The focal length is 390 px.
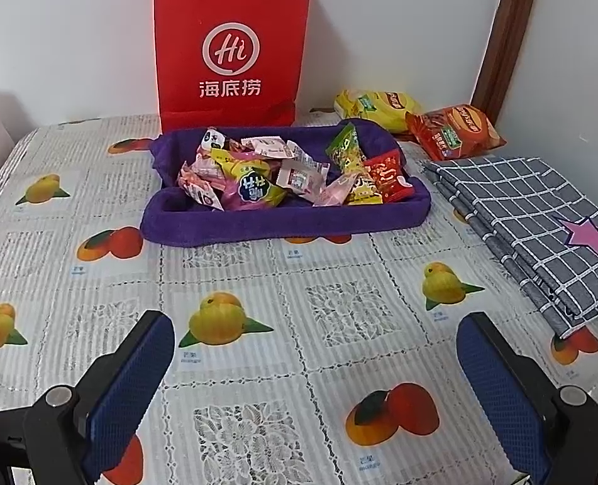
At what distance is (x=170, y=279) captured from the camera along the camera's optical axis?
385mm

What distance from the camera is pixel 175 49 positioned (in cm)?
48.9

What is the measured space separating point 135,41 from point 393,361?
62.4 centimetres

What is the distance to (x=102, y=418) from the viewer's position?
0.216ft

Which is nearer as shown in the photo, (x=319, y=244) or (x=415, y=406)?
(x=415, y=406)

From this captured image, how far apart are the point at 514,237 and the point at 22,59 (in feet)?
2.76

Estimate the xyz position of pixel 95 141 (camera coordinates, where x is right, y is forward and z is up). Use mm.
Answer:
(-346, 573, 163)

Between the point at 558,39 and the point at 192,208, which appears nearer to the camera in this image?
the point at 192,208

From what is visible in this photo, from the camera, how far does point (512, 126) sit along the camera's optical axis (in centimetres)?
75.9

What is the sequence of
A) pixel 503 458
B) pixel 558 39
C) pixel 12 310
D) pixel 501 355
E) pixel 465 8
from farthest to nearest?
pixel 465 8
pixel 558 39
pixel 12 310
pixel 503 458
pixel 501 355

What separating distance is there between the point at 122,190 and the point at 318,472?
1.376ft

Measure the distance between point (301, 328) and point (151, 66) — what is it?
1.735ft

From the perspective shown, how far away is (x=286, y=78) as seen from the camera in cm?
56.8

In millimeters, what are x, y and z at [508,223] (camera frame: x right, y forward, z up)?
(276, 459, 21)

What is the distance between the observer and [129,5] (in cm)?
51.1

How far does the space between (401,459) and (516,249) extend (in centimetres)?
29.7

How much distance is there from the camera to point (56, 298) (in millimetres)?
344

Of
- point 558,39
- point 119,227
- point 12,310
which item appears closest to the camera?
point 12,310

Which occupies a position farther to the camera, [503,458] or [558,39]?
[558,39]

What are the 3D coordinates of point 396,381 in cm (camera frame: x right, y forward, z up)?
(8.5, 32.1, -12.5)

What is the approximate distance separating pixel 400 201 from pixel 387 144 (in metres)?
0.12

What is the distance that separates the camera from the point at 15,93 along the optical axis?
0.54 meters

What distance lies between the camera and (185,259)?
0.41m
